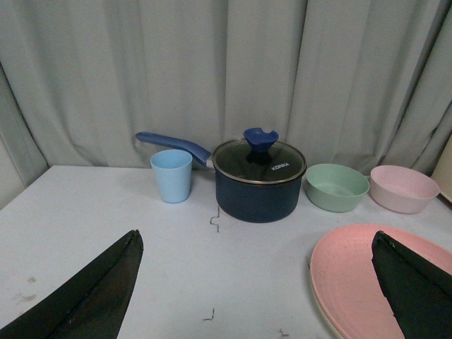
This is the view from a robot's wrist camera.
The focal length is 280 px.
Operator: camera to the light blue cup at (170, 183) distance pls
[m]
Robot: 0.512 metres
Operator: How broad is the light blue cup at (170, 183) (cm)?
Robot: 6.3 centimetres
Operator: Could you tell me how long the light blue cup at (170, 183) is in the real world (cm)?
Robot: 10.3 centimetres
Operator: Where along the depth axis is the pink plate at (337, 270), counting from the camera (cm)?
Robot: 39.9 centimetres
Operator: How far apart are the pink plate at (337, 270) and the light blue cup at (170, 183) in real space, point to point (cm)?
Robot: 30.8 centimetres
